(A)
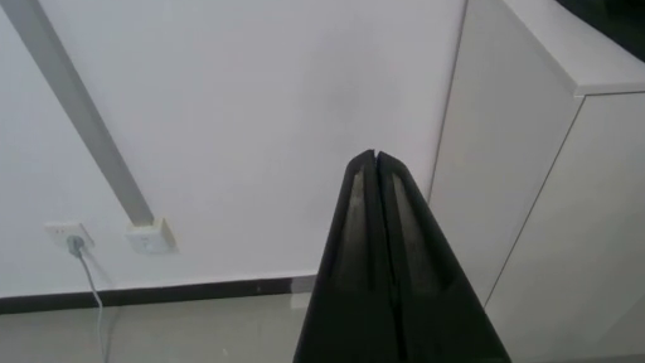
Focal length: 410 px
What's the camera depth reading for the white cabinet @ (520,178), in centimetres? 42.3 cm.
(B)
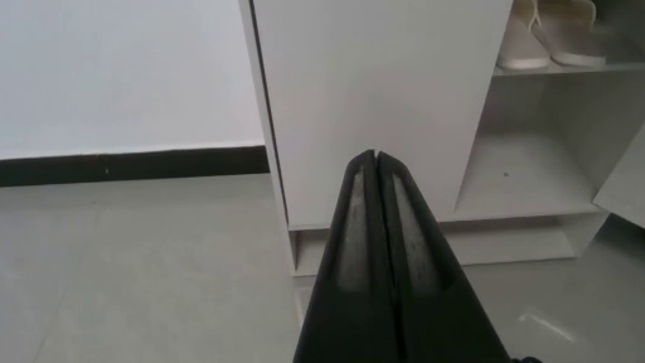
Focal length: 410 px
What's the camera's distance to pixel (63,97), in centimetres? 75.6 cm.
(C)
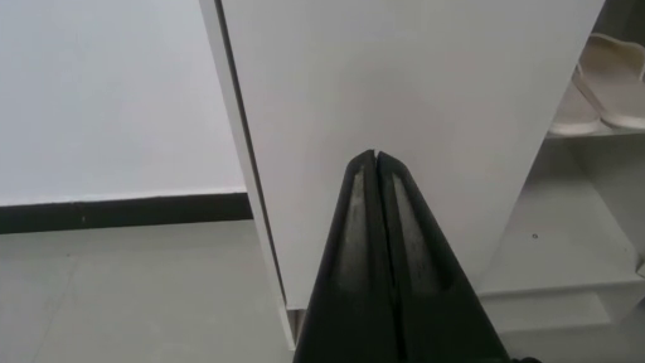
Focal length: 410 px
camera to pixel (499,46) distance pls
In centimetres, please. 27.2 cm.
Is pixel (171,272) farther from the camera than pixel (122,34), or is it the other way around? Pixel (171,272).
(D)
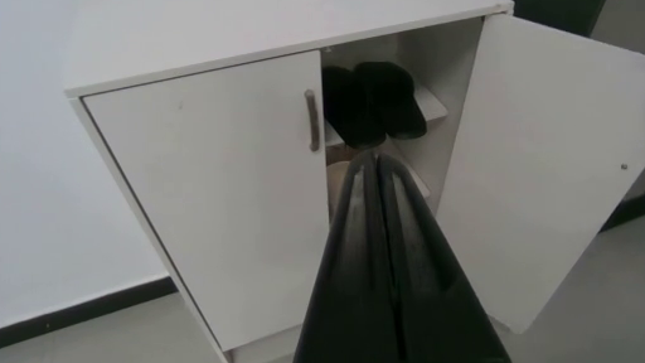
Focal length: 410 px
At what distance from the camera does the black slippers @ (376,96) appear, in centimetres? 69.4 cm.
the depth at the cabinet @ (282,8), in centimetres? 48.9 cm.
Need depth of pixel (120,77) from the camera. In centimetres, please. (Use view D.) 39.7 cm.
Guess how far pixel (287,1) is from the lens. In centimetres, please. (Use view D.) 50.1 cm.
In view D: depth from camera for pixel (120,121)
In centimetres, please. 42.7 cm.
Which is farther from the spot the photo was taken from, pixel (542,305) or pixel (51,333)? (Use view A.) Pixel (51,333).
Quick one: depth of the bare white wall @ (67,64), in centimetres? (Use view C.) 57.3 cm.
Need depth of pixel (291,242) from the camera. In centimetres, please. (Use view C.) 40.9 cm.
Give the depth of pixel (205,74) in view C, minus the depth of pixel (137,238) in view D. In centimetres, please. -35.2 cm.
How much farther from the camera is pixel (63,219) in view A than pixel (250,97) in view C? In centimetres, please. 53.8 cm.
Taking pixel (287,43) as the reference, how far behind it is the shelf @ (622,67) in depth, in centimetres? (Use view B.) 11.2 cm.
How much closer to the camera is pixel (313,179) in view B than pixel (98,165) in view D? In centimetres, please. 24.4 cm.
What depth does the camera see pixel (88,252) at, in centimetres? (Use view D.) 91.9 cm.
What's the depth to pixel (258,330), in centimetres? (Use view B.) 66.6 cm.
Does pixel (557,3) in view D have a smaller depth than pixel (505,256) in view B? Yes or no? Yes.
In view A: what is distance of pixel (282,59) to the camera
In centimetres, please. 59.9 cm.
